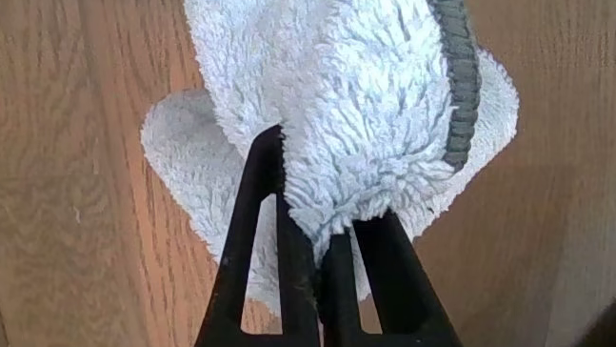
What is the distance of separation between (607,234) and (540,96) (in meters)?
0.144

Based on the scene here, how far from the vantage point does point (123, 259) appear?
1.697 feet

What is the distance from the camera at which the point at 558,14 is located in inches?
18.23

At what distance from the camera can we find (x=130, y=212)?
0.499 metres

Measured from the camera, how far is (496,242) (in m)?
0.538

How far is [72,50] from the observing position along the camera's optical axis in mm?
441

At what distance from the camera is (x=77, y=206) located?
0.492 m

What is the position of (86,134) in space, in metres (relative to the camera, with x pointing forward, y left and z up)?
(0.469, 0.174, 0.030)

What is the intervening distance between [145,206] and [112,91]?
0.326 feet

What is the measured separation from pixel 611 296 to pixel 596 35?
238mm

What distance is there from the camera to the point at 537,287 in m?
0.559

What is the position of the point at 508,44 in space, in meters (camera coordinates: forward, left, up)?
(0.468, -0.146, 0.095)

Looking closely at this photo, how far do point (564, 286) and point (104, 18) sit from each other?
1.456 ft

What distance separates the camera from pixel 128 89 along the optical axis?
1.500 feet

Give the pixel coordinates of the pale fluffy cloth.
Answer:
(327,32)
